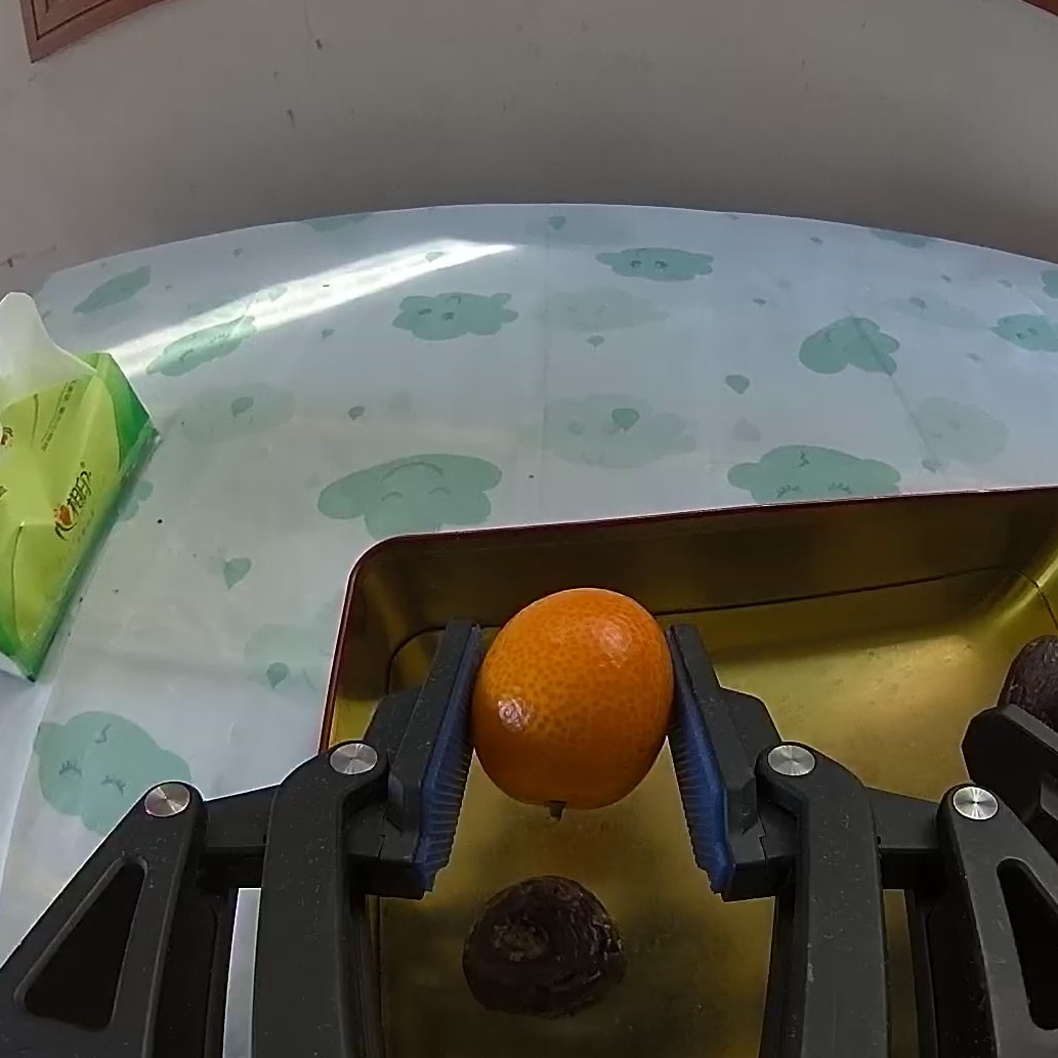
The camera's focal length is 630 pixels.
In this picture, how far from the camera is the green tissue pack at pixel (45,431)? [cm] Close to 18.6 centimeters.
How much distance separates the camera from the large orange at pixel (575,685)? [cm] The large orange at pixel (575,685) sits about 9.4 centimeters away.
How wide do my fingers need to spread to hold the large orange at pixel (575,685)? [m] About 0.032 meters, judging by the image.
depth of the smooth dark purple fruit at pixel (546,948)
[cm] The smooth dark purple fruit at pixel (546,948) sits about 10.5 centimeters away.
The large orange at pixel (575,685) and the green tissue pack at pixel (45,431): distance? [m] About 0.235 meters, straight-line.
